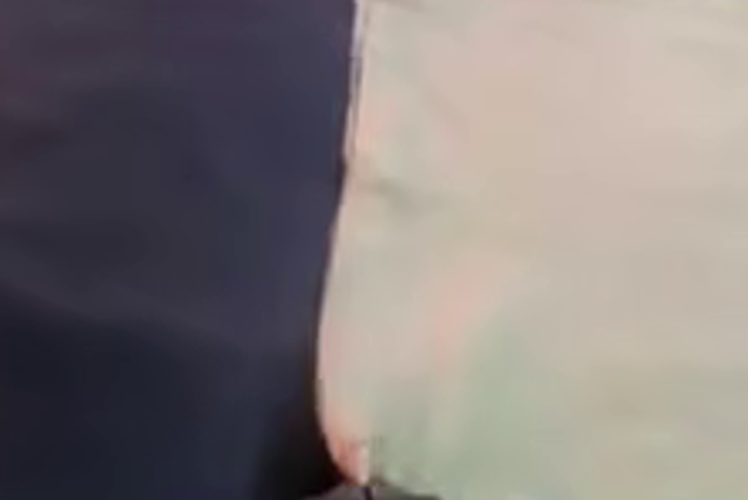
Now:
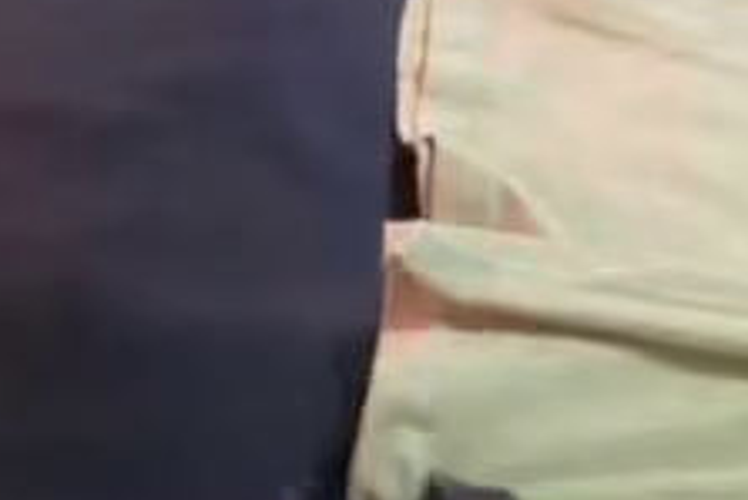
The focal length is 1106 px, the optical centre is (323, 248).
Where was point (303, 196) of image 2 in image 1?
[203, 217]
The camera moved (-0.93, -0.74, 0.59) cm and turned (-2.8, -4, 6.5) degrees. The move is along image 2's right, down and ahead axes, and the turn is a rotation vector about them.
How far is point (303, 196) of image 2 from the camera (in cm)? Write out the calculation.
Match in image 1: (203, 217)
Lens distortion: small
Corrected for the turn = (203, 217) rotated by (2.8, 4, -6.5) degrees = (275, 173)
Disparity in x = 275 - 303 = -28 px
Pixels from centre = 275 - 323 = -48 px
Depth = (focal length × move right - pixels from centre × move ahead) / disparity = (1106 × (-0.93) - (-48) × 0.59) / (-28) = (-1028.58 - (-28.32)) / (-28) = -1000.26 / (-28) = 35.7 cm
